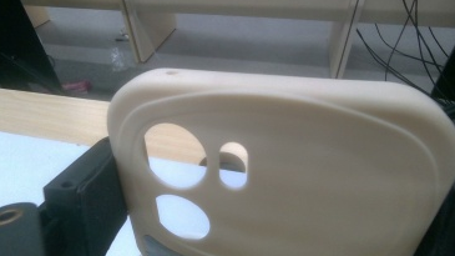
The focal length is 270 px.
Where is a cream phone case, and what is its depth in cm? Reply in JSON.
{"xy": [307, 182], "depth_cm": 6.7}
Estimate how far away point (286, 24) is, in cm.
205.3
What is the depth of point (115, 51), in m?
1.841
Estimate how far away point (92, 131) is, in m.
0.331
